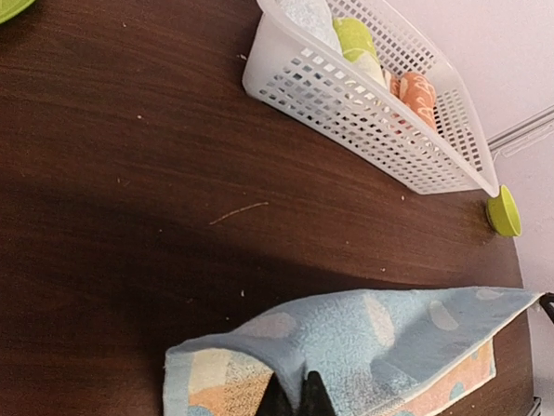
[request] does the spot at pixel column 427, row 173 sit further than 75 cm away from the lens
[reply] Nope.
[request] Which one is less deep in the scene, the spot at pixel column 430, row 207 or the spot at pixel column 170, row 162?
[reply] The spot at pixel column 170, row 162.
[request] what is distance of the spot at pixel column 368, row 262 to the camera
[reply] 29.4 cm.
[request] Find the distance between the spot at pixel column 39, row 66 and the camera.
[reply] 18.1 cm.
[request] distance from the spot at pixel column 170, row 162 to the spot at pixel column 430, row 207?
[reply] 35.1 cm.
